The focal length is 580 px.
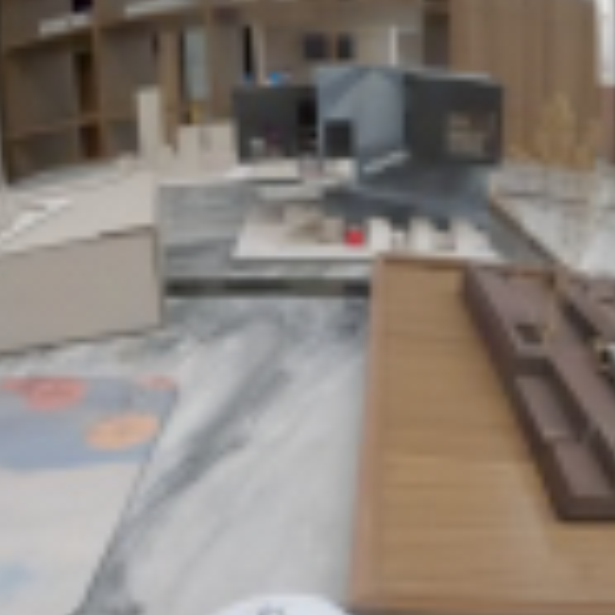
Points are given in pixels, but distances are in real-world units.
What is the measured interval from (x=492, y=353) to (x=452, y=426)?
9.2 cm

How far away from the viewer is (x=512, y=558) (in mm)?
217

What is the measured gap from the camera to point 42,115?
3023 millimetres

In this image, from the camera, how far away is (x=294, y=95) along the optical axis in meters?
0.658

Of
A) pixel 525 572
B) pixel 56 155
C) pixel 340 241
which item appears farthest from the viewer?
pixel 56 155

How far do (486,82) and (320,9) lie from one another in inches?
100.64

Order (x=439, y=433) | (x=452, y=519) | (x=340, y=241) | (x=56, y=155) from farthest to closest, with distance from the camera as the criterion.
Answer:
(x=56, y=155)
(x=340, y=241)
(x=439, y=433)
(x=452, y=519)

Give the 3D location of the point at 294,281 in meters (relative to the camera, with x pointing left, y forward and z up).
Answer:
(0.012, 0.558, 0.026)

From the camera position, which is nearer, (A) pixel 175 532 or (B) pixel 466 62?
(A) pixel 175 532

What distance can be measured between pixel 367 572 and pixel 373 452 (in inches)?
3.12

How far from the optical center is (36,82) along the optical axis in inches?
114.46

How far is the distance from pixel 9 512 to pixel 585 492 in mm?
283

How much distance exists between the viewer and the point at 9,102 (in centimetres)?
265.4

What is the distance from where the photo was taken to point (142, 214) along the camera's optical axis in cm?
46.9

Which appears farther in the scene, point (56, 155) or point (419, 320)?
point (56, 155)

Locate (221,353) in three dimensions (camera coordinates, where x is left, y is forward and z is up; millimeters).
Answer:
(63, 421, -33)

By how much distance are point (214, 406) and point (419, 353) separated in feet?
0.479

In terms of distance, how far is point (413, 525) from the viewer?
23.9 cm

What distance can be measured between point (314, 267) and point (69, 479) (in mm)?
360

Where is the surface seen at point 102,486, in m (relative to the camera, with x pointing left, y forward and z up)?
(0.108, 0.279, -0.090)

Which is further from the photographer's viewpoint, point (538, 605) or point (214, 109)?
point (214, 109)

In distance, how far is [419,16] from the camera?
110.10 inches

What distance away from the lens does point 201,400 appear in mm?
357
